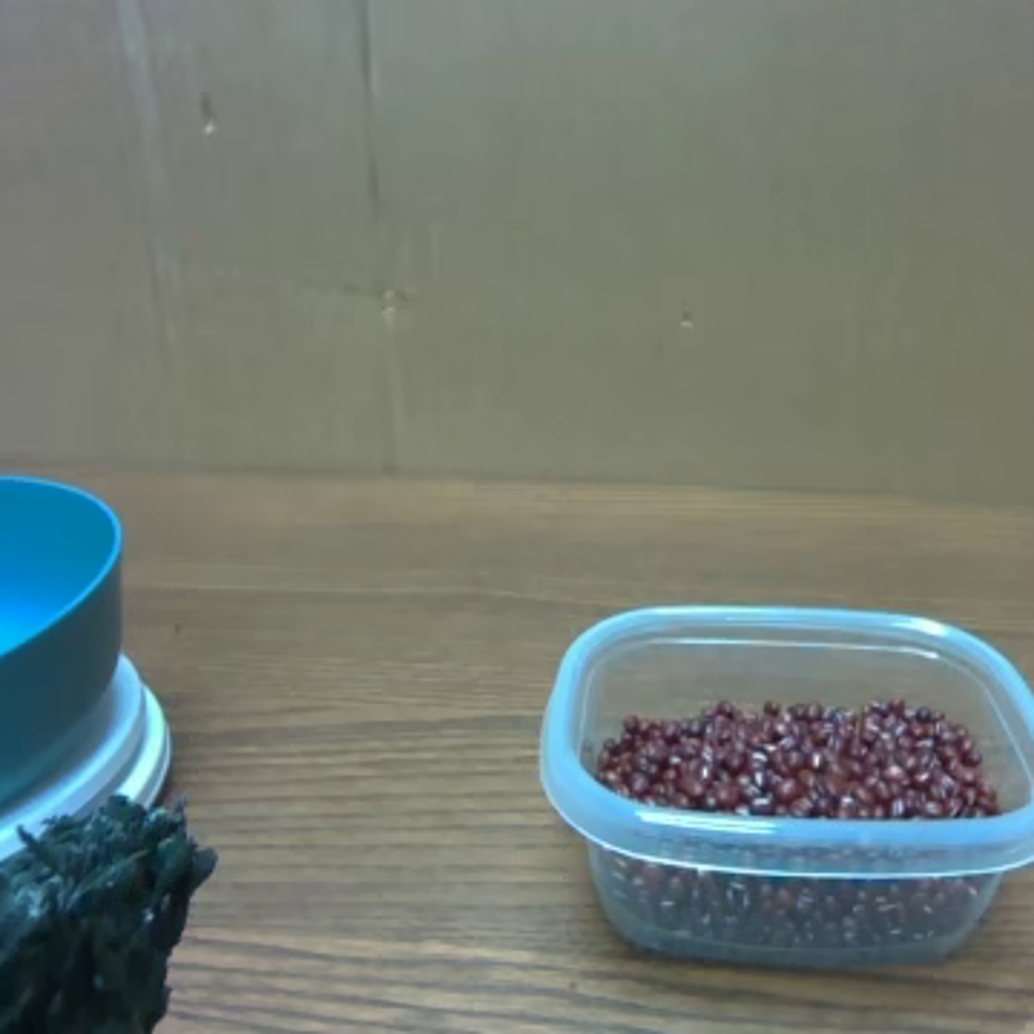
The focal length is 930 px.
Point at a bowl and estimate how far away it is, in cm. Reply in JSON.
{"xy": [730, 888], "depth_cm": 26.6}
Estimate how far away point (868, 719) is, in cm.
34.0
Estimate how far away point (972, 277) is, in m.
0.579
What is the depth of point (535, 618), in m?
0.478
